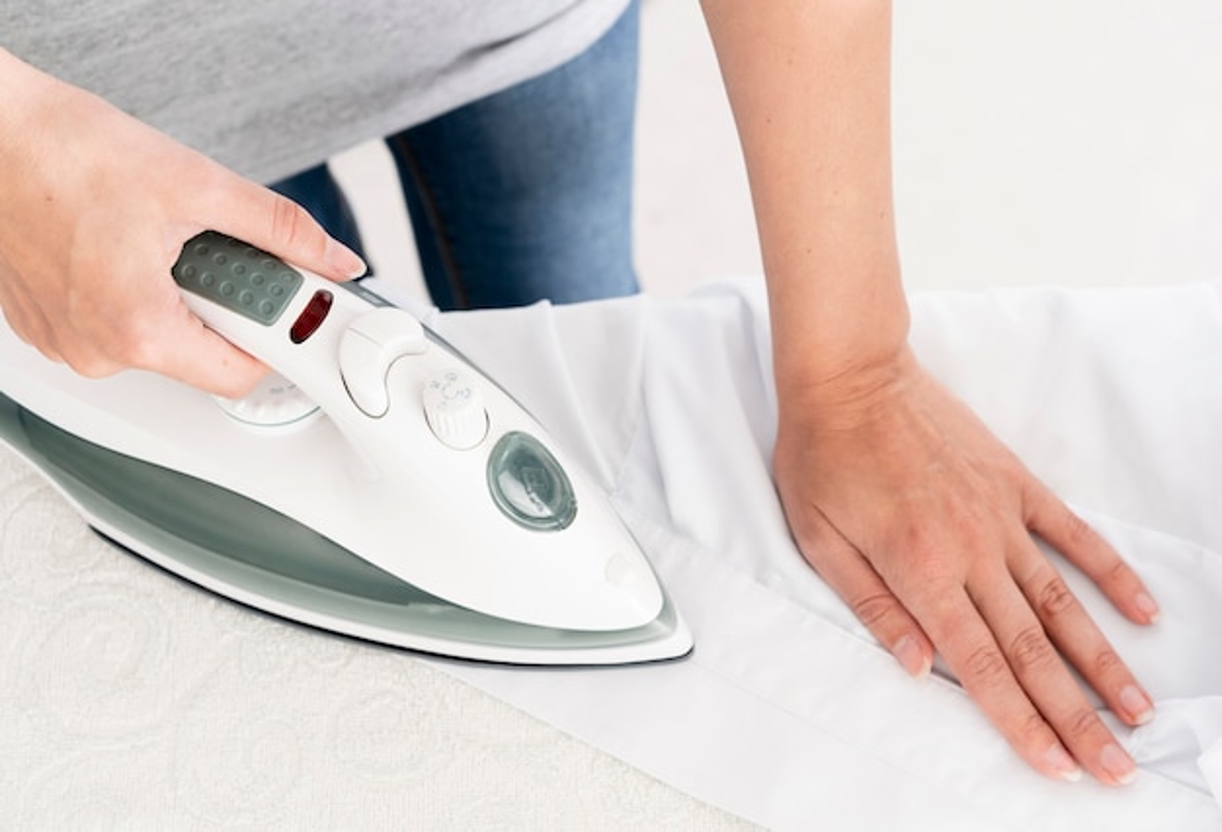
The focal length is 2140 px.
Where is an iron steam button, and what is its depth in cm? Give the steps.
Pixel: (377, 354)
Opposite edges: (356, 405), (397, 309)
Size in pixels = sqrt((397 - 356)**2 + (405 - 309)**2) = 104 px
Real size ~ 3.6 cm
Depth = focal length * real size / size in pixels = 2140 * 3.6 / 104 = 74.1 cm
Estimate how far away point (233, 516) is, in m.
0.820
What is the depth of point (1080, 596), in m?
0.805
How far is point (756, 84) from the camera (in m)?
0.770
